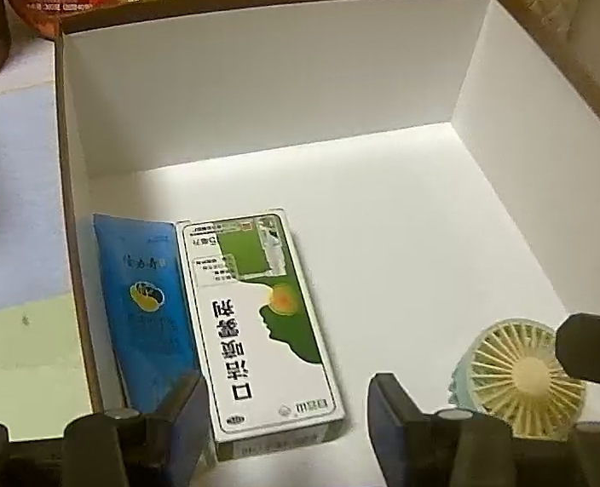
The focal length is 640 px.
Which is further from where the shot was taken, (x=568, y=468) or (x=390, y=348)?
(x=390, y=348)

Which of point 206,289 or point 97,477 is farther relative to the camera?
point 206,289

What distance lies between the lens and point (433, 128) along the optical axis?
41.5cm

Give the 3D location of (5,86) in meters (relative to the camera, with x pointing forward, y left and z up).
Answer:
(0.403, 0.206, 0.110)

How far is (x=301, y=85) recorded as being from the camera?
35.2cm

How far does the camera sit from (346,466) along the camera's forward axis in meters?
0.28

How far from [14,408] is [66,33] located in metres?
0.18

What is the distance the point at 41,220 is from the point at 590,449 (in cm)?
32.2

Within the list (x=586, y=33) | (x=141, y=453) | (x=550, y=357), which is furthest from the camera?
(x=586, y=33)

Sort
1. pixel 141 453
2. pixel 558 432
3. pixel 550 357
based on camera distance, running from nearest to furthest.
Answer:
pixel 141 453 < pixel 558 432 < pixel 550 357

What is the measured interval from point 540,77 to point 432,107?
3.72 inches

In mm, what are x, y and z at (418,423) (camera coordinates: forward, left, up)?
(113, -22, -33)

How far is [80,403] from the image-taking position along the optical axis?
0.28 metres

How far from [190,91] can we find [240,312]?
0.12 m

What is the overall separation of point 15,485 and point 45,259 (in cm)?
25.9

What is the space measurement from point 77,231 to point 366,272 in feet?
0.58

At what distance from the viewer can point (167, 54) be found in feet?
1.00

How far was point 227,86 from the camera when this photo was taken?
335 millimetres

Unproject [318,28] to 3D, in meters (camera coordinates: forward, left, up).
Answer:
(0.322, -0.010, 0.113)

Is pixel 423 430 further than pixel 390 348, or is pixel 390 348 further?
pixel 390 348

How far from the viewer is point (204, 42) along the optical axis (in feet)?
1.00

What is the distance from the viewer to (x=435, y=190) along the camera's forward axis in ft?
1.26

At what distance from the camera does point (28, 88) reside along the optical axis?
404mm
